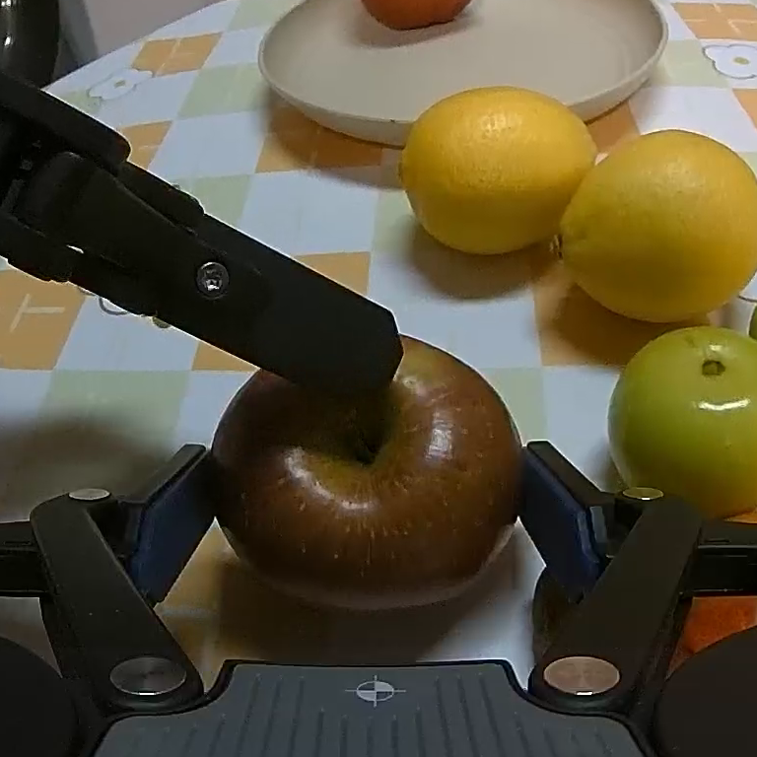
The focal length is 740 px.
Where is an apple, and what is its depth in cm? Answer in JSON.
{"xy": [386, 500], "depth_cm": 11.6}
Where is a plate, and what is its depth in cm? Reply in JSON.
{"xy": [573, 33], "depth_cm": 35.1}
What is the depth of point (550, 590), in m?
0.16
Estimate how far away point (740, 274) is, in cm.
18.7
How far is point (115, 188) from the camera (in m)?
0.09
